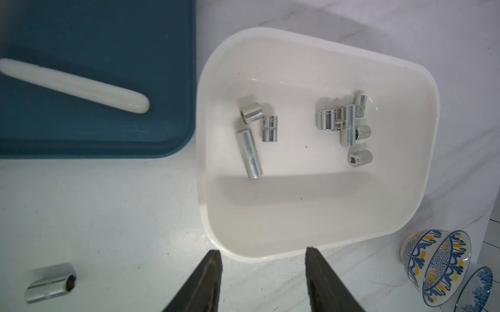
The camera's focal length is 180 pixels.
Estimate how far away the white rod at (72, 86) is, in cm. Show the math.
True size ~ 1.4 cm
Edges: (71, 94), (76, 75)
Size in the image = sqrt((76 - 71)**2 + (94 - 75)**2) = 20 px
Distance from the camera = focal length * true size / size in the image = 180 * 1.4 / 20 = 12.6 cm
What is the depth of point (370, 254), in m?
0.292
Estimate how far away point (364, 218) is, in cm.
20.7
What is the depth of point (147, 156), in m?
0.148
